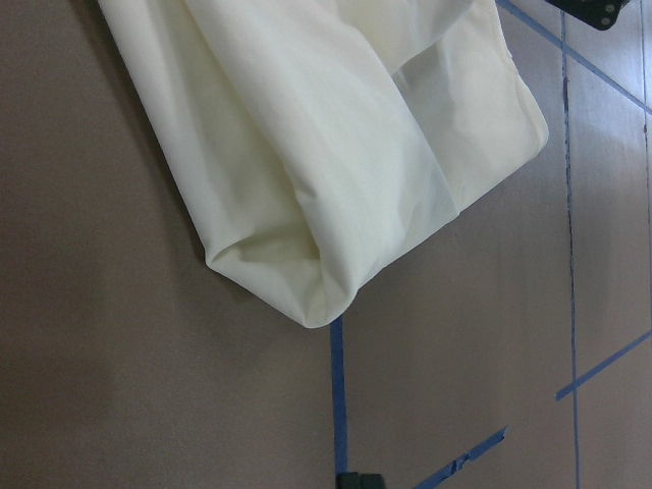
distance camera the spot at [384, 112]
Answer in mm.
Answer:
243
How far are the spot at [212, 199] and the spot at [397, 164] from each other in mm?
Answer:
97
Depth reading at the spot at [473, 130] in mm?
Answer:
367
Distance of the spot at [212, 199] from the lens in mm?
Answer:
208
